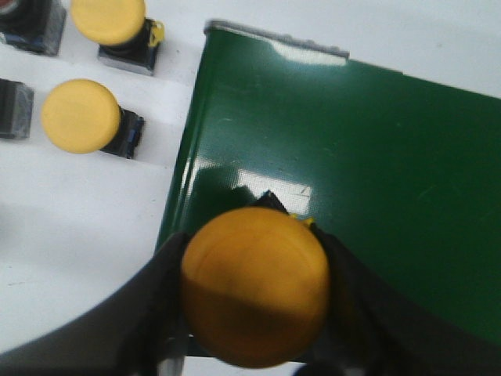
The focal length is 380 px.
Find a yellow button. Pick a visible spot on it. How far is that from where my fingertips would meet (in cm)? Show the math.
Where the fingertips would meet: at (249, 281), depth ≈ 11.6 cm
Yellow button: at (81, 111), depth ≈ 19.4 cm
Ahead = object depth - fingertip depth = 19.4 - 11.6 = 7.8 cm
Right of the fingertips ≈ -8.4 cm
Down from the fingertips ≈ -6.3 cm
Total distance = √(ahead² + right² + down²) = √(7.8² + (-8.4)² + (-6.3)²) = 13.1 cm
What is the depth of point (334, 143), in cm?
21.0
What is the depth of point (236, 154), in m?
0.206
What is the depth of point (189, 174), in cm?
20.4
